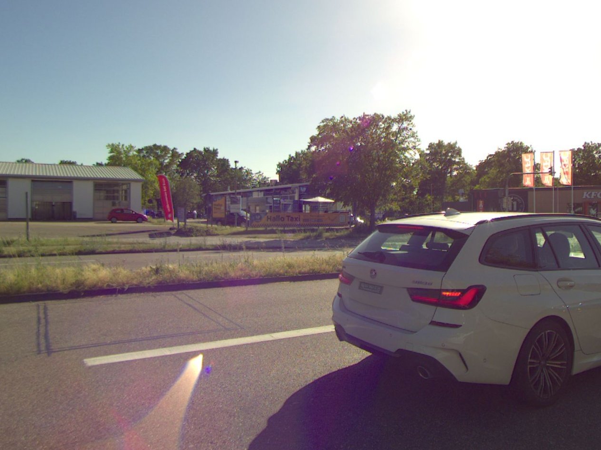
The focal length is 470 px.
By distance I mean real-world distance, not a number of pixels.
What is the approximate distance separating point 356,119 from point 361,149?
4.39 meters

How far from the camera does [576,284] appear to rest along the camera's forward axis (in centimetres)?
385

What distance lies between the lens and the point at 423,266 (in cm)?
352

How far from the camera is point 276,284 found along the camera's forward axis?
8918 mm

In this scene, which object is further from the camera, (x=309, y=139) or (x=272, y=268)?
(x=309, y=139)

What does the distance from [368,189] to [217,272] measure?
24.0 m

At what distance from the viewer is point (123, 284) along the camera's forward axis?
26.8 feet

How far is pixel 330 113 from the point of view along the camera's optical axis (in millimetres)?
30879

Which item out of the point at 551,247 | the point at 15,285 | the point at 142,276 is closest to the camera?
the point at 551,247

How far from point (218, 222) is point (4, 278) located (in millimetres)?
27920

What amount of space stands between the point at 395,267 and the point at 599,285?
1.89 m

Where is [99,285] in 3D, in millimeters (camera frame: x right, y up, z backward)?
(-3349, -960, -7951)

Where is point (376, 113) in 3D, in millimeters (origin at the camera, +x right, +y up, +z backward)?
(5285, 7388, -31923)

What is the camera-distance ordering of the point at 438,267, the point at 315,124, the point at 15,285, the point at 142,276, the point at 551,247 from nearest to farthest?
the point at 438,267, the point at 551,247, the point at 15,285, the point at 142,276, the point at 315,124

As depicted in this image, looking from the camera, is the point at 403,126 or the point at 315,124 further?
the point at 315,124

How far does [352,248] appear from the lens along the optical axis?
4149 millimetres

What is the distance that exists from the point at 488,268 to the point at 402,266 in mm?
643

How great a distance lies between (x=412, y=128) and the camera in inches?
1278

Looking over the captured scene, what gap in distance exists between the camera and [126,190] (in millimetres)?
54829

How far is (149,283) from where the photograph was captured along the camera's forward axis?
832 cm

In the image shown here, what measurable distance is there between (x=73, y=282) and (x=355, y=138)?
84.8ft

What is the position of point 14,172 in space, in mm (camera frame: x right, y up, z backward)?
(-29507, 5259, -48841)

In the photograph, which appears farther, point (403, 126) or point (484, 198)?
point (484, 198)
